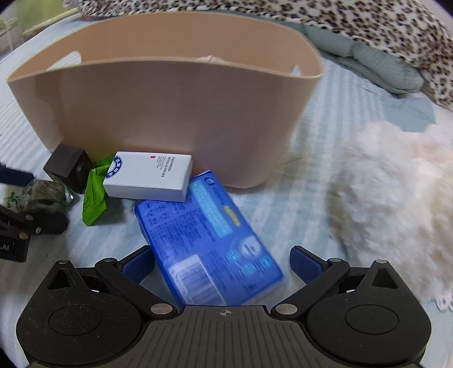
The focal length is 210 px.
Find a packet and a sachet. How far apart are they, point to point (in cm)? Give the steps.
Packet: at (207, 241), depth ≈ 13.0 cm
Sachet: at (95, 196), depth ≈ 14.2 cm
Difference across the image ≈ 9.3 cm
Depth difference = 14.2 - 13.0 = 1.2 cm
Straight-line distance = √(difference across the image² + depth difference²) = √(9.3² + 1.2²) = 9.4 cm
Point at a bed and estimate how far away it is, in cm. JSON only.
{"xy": [282, 198], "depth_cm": 18.8}
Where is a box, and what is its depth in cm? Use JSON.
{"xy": [149, 176], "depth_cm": 13.3}
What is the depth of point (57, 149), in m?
0.156
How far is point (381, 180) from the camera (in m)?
0.112
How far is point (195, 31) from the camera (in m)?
0.216
